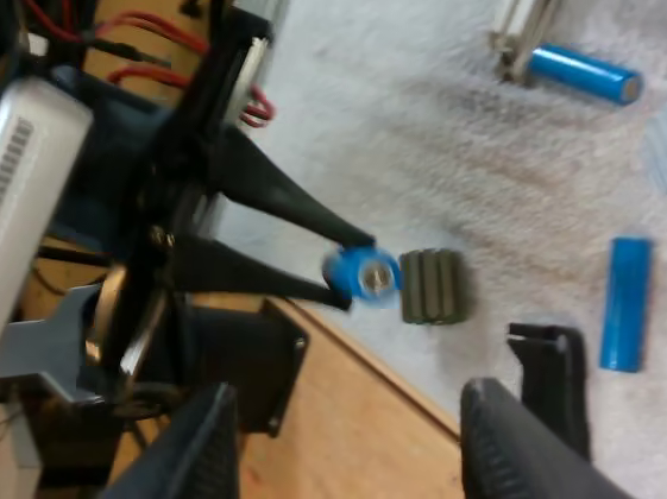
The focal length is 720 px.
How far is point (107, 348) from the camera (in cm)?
28.9
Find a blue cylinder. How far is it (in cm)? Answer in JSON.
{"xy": [617, 83], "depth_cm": 37.1}
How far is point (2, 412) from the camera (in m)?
1.230
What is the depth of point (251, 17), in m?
0.300
